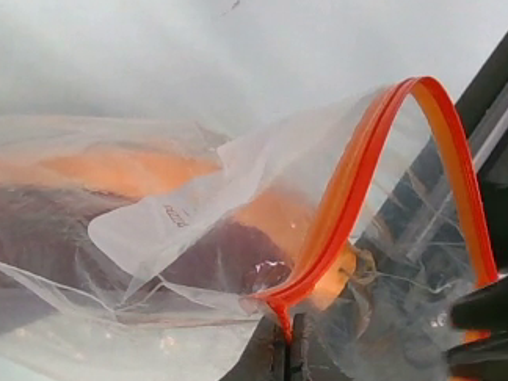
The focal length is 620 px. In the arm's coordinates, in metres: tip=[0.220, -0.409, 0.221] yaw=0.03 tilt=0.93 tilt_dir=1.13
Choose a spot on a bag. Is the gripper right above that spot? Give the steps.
Bag: pixel (68, 243)
Going straight down, the gripper lands at: (95, 255)
Offset right in the picture ≈ -0.013 m
Offset up in the picture ≈ 0.006 m
Picture right, in the arm's axes = (cos(yaw), sin(yaw)) = (cos(0.03), sin(0.03)) = (1.000, 0.030)
Picture up, in the arm's axes = (-sin(yaw), cos(yaw)) = (-0.030, 1.000)
Move = offset right × picture right + offset up × picture up = -0.013 × (1.000, 0.030) + 0.006 × (-0.030, 1.000) = (-0.013, 0.006) m
Target = tip + move = (0.220, -0.409) + (-0.013, 0.006) = (0.207, -0.403) m
Length of the move = √((-0.013)² + 0.006²) = 0.014 m
Lined up (within 0.02 m)? 0.014 < 0.02, so yes
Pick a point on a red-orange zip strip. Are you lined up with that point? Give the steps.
Red-orange zip strip: pixel (466, 195)
Going straight down, the gripper lands at: (95, 255)
Offset right in the picture ≈ 0.111 m
Offset up in the picture ≈ 0.030 m
Picture right, in the arm's axes = (cos(yaw), sin(yaw)) = (cos(0.03), sin(0.03)) = (1.000, 0.030)
Picture up, in the arm's axes = (-sin(yaw), cos(yaw)) = (-0.030, 1.000)
Move = offset right × picture right + offset up × picture up = 0.111 × (1.000, 0.030) + 0.030 × (-0.030, 1.000) = (0.110, 0.033) m
Target = tip + move = (0.220, -0.409) + (0.110, 0.033) = (0.330, -0.376) m
Length of the move = √(0.110² + 0.033²) = 0.115 m
Lined up (within 0.02 m)? 0.115 ≥ 0.02, so no
